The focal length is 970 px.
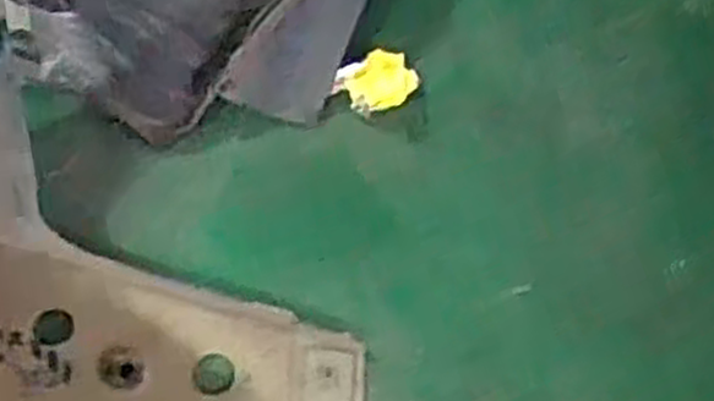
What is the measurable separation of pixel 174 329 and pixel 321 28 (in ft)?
1.040

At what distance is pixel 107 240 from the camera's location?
0.830 meters

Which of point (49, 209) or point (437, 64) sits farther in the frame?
point (437, 64)

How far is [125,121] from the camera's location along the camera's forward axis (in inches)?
33.95

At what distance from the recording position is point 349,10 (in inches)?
36.28

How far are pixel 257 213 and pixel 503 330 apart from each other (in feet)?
0.798

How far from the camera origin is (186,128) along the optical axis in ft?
2.899

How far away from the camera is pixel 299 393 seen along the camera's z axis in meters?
0.778

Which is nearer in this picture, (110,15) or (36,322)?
(36,322)

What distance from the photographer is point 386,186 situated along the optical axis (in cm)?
89.4

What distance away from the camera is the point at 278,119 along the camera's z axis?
90.4 cm

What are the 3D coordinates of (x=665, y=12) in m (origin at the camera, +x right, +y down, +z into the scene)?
(0.338, -0.206, 1.067)

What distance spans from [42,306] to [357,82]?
35.0 centimetres

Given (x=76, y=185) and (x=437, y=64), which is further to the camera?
(x=437, y=64)

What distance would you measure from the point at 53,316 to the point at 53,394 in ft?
0.213

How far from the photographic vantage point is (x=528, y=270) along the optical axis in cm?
86.3

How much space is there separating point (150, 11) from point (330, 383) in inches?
15.40

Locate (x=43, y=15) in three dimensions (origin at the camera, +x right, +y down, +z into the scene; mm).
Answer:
(-290, -171, 890)

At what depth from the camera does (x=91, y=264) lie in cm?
80.7

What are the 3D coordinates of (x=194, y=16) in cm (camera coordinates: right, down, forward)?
(-15.5, -17.5, 91.6)

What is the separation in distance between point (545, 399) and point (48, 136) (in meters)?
0.483
